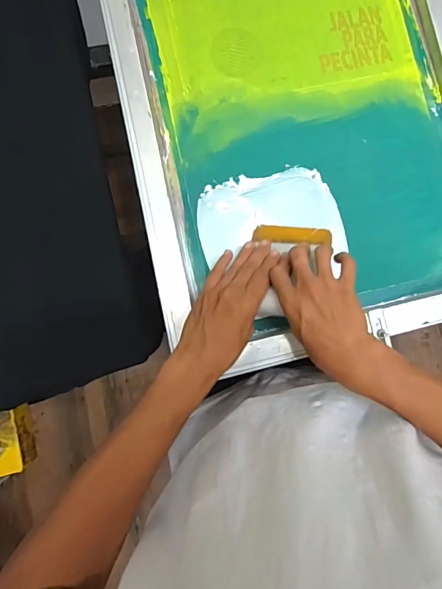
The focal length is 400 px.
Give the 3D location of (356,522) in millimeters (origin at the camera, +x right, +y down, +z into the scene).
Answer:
(85, 136, 254)

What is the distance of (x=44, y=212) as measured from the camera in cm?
62.6

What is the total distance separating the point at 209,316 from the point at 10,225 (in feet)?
1.15

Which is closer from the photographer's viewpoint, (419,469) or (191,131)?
(419,469)

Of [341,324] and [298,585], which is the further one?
[341,324]

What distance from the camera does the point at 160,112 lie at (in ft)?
1.71

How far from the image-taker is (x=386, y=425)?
36.1 cm

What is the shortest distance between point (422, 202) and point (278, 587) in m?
0.47

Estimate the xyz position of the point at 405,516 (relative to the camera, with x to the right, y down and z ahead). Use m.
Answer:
(0.113, 0.131, 0.247)

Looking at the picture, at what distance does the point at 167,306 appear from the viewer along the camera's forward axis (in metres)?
0.50

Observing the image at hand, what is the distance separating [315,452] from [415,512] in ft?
0.28

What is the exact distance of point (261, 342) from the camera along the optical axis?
0.49 m

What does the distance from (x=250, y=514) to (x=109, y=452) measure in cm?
14.3

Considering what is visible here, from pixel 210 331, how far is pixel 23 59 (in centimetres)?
47.7

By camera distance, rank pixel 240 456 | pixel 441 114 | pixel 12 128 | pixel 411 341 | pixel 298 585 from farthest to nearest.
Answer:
pixel 411 341, pixel 12 128, pixel 441 114, pixel 240 456, pixel 298 585

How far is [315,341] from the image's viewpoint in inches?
15.13

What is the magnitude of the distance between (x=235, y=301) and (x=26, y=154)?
40.8 cm

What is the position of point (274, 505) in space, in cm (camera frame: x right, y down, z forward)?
(3.9, 13.8, 28.7)

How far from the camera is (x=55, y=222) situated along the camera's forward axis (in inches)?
25.19

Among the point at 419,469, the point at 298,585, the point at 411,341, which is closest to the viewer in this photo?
the point at 298,585

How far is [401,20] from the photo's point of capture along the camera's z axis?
19.43 inches

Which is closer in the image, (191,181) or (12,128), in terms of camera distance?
(191,181)

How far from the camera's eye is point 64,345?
0.66m
